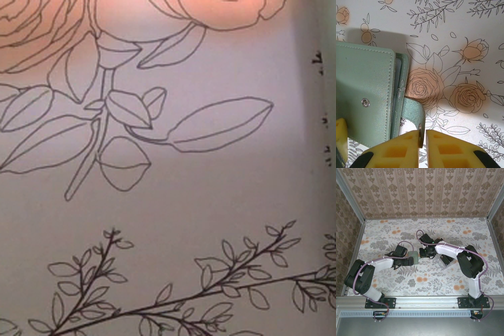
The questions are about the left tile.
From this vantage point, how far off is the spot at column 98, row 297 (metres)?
About 0.099 metres from the camera.

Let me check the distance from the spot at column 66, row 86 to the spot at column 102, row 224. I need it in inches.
It's about 1.0 inches.

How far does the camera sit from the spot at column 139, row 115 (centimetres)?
About 9.6 centimetres.

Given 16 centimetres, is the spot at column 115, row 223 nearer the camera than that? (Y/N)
Y

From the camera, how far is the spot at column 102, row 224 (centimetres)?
Close to 9.8 centimetres.

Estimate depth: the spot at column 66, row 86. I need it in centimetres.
Somewhere near 9.5 centimetres.

